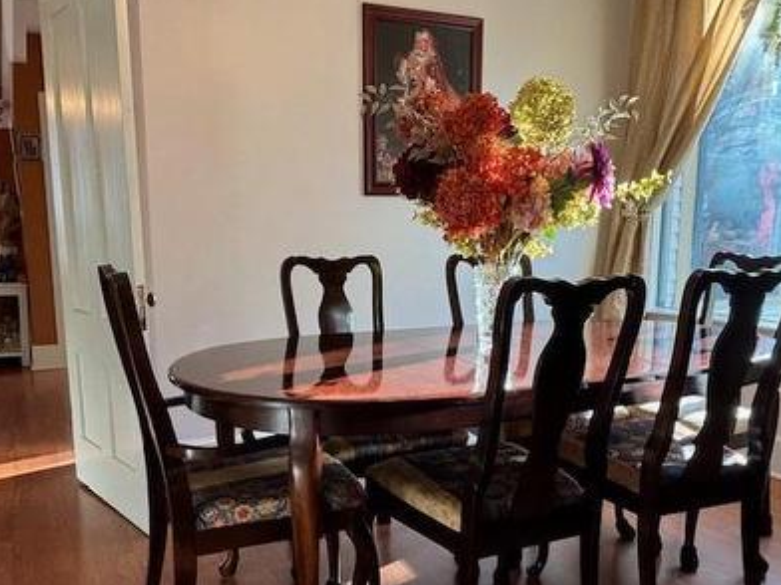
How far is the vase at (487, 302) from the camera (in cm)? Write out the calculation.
Edges: (479, 263), (484, 361)
True size ≈ 29.4 cm
Size in pixels = √((484 − 479)² + (361 − 263)²) = 98 px
Focal length ≈ 810 px
Distance = focal length × true size / size in pixels = 810 × 29.4 / 98 = 243.0 cm
